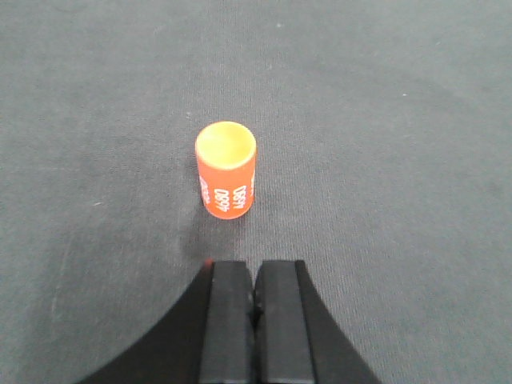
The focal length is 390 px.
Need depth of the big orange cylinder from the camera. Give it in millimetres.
about 289 mm

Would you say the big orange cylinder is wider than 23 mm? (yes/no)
yes

